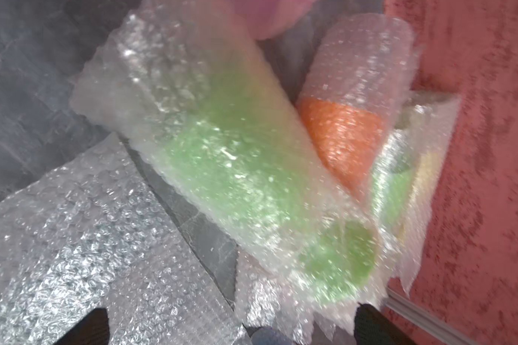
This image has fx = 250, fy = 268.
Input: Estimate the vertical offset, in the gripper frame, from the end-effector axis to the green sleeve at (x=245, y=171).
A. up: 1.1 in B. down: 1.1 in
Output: A
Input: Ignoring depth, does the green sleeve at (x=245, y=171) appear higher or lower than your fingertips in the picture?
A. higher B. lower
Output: A
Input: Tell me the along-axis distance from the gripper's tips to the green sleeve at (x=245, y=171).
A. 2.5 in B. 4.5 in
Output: A
